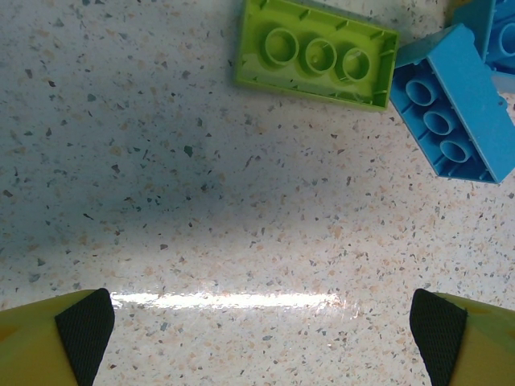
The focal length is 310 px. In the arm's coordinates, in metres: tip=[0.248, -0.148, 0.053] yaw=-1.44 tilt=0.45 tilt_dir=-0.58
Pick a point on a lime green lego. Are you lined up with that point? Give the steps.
Lime green lego: at (316, 58)
Spot straight below the gripper: (231, 258)
Error right in the picture ~ 0.032 m
Error up in the picture ~ 0.083 m
Picture right, in the arm's axes = (cos(yaw), sin(yaw)) = (cos(-1.44), sin(-1.44)) = (0.130, -0.991)
Picture up, in the arm's axes = (-sin(yaw), cos(yaw)) = (0.991, 0.130)
Move = error right * picture right + error up * picture up = 0.032 * (0.130, -0.991) + 0.083 * (0.991, 0.130) = (0.086, -0.021) m
New position = tip + move = (0.248, -0.148) + (0.086, -0.021) = (0.334, -0.169) m
Distance to move = sqrt(0.086**2 + (-0.021)**2) = 0.089 m
Lined up (within 0.02 m)? 0.089 >= 0.02, so no
